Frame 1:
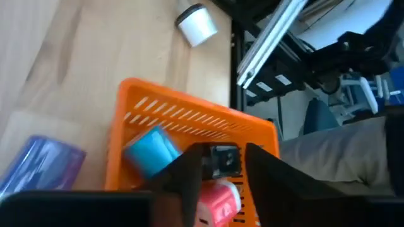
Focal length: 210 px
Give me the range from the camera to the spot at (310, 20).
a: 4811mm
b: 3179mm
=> b
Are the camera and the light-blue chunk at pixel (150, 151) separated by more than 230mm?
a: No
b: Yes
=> a
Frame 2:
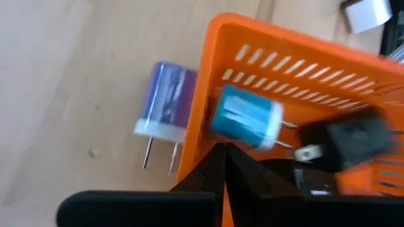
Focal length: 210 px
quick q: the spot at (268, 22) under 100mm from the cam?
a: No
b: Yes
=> a
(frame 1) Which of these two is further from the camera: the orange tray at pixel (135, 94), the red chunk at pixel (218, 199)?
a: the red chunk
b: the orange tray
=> a
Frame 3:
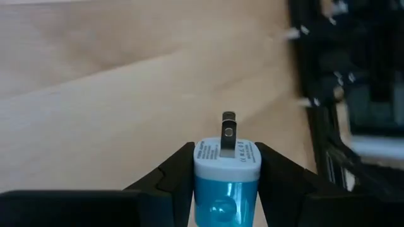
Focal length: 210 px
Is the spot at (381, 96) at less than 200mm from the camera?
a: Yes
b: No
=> b
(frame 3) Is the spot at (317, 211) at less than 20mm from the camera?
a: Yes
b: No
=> b
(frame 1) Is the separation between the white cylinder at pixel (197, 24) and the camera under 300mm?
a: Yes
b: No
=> a
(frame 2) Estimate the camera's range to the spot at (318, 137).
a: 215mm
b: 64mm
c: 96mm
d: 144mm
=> d
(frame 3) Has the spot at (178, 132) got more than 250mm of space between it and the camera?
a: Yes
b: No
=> b
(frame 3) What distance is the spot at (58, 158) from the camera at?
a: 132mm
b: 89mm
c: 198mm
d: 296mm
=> a
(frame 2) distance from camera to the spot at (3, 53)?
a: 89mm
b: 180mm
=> a
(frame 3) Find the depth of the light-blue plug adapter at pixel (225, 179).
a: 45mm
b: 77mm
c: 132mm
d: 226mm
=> b
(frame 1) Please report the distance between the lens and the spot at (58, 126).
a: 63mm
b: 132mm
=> b
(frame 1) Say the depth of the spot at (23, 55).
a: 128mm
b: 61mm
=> a
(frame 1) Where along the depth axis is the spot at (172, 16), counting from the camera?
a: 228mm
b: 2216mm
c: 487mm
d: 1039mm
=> a
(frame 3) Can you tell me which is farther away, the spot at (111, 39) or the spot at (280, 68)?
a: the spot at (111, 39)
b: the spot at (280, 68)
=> b
